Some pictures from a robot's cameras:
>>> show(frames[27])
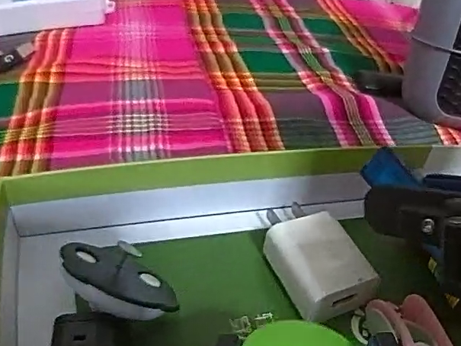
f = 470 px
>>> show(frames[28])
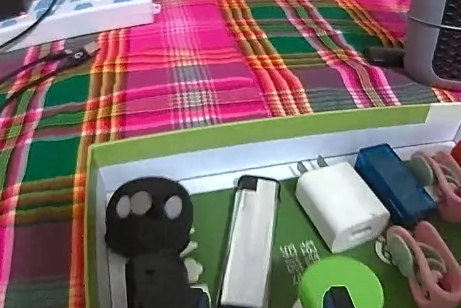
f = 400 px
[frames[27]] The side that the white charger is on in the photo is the right.
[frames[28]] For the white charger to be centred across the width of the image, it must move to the left.
